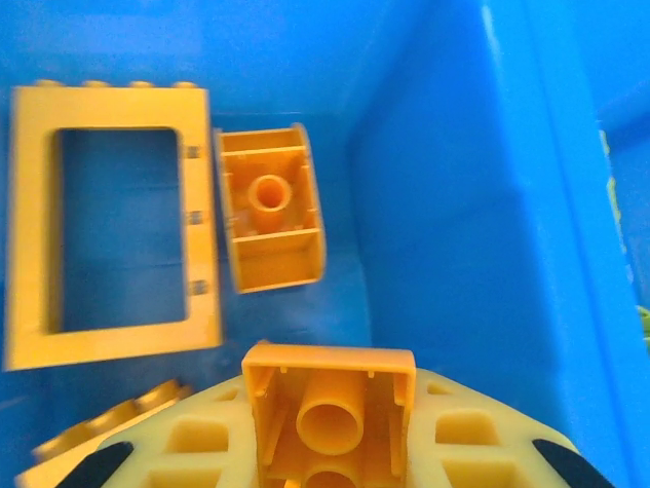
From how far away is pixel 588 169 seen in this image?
0.272 feet

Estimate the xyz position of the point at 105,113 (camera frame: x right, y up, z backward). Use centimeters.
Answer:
(-7.8, 4.6, -14.1)

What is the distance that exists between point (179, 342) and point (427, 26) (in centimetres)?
12.4

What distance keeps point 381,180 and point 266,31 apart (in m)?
0.066

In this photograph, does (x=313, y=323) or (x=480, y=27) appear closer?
(x=480, y=27)

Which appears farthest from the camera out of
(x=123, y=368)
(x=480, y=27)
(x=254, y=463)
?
(x=123, y=368)

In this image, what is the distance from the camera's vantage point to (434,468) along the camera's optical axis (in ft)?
0.200

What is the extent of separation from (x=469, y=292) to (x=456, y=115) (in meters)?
0.047

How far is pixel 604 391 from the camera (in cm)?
7.6

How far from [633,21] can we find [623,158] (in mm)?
78

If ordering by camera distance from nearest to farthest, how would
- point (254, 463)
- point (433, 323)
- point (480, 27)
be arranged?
1. point (254, 463)
2. point (480, 27)
3. point (433, 323)

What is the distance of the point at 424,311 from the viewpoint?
0.132 m

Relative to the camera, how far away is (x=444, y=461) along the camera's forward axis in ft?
0.200

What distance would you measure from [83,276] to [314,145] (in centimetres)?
11.2

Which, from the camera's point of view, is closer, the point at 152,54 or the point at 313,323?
the point at 152,54

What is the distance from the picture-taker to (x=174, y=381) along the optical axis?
150 millimetres

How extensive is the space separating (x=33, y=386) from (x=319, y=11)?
15.7 cm

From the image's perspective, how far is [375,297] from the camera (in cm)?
17.1

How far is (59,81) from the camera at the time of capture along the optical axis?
0.469 ft

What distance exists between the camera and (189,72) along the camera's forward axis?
148 millimetres

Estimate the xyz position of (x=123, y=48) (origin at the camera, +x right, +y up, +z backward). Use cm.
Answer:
(-6.7, 6.5, -13.3)

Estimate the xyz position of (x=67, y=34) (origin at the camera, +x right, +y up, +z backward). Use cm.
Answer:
(-8.0, 6.5, -12.4)

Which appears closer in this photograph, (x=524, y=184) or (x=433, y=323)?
(x=524, y=184)
